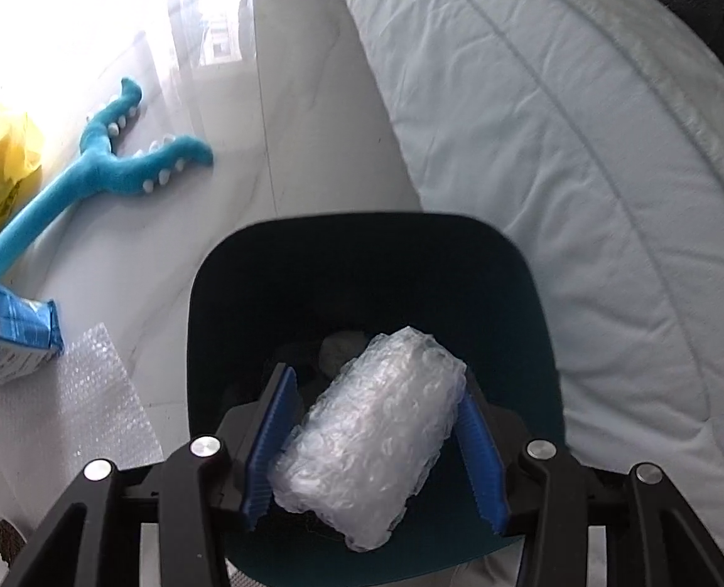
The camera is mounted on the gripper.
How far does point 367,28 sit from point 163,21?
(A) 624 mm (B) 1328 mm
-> A
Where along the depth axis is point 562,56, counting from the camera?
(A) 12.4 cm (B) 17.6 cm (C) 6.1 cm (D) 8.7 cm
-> B
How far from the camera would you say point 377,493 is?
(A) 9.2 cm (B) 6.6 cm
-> A
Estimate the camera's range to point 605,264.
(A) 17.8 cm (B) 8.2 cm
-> A
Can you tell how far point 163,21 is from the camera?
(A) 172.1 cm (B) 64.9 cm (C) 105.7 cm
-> B
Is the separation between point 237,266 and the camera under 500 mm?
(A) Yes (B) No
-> A
